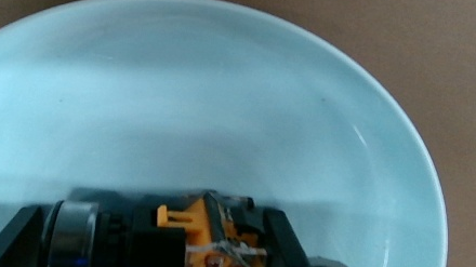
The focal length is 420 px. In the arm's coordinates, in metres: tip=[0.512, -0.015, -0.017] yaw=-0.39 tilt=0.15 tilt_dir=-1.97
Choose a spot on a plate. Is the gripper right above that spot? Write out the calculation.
Plate: at (128, 94)
Where the gripper would land: (156, 224)
Offset right in the image: about -0.007 m
Offset up in the image: about 0.057 m
Image right, in the arm's axes = (cos(yaw), sin(yaw)) = (cos(-0.39), sin(-0.39)) = (0.925, -0.380)
Image up, in the arm's axes = (-sin(yaw), cos(yaw)) = (0.380, 0.925)
Move = offset right * image right + offset up * image up = -0.007 * (0.925, -0.380) + 0.057 * (0.380, 0.925) = (0.015, 0.055) m
Target = tip + move = (0.512, -0.015) + (0.015, 0.055) = (0.527, 0.040) m
Distance to move = sqrt(0.015^2 + 0.055^2) = 0.057 m
Lined up (within 0.02 m)? 0.057 >= 0.02, so no
